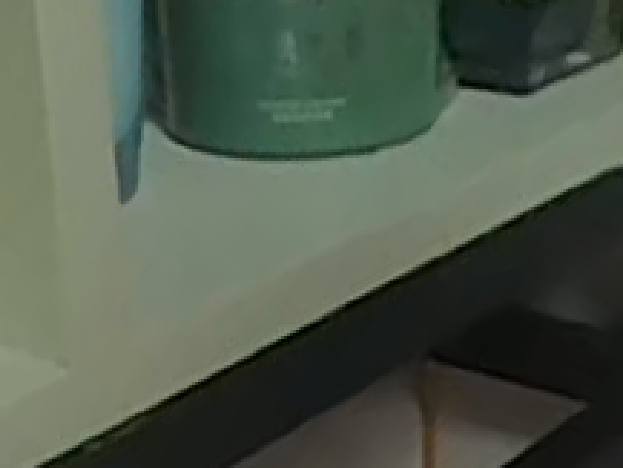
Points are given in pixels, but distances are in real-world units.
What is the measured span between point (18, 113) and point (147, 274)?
0.042m

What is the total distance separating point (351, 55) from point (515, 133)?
58mm

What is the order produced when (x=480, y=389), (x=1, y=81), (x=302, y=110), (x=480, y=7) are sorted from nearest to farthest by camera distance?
(x=1, y=81) < (x=302, y=110) < (x=480, y=7) < (x=480, y=389)

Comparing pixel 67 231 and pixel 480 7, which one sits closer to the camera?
pixel 67 231

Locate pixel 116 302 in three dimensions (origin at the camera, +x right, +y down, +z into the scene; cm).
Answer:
(-3.6, 1.3, 29.5)

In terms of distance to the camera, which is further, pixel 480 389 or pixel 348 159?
pixel 480 389

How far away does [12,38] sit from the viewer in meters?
0.275

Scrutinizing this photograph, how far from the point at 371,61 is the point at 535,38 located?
73mm

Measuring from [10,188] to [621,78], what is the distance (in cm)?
23.1

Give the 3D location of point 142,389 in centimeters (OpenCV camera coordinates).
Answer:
(-3.1, 2.9, 30.0)

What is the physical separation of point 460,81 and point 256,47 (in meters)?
0.078

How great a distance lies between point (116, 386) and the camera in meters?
0.297

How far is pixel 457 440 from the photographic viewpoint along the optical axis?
23.65 inches

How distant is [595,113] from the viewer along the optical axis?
1.465 feet

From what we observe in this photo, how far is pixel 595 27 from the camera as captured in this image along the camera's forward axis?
1.609ft

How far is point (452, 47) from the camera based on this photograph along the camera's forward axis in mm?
450

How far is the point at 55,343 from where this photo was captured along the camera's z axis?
0.289 metres

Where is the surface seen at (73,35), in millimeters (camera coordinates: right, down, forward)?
(-40, -33, 272)

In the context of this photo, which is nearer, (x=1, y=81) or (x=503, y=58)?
(x=1, y=81)

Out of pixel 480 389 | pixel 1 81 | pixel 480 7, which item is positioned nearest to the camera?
pixel 1 81

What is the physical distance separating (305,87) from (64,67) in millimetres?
133

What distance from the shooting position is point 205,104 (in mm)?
416

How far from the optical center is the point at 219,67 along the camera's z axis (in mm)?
407
